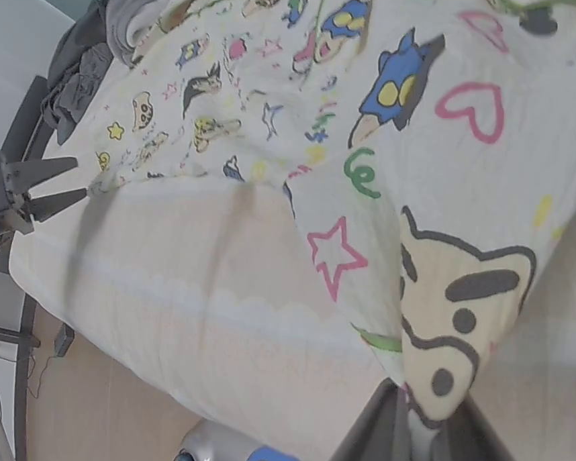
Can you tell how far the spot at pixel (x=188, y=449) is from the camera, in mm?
450
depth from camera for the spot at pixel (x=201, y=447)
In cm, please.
44
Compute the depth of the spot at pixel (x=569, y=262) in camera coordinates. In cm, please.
9
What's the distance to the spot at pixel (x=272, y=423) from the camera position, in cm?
17
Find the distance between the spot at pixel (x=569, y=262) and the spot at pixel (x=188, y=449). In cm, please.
52
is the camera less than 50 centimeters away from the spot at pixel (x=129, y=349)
yes
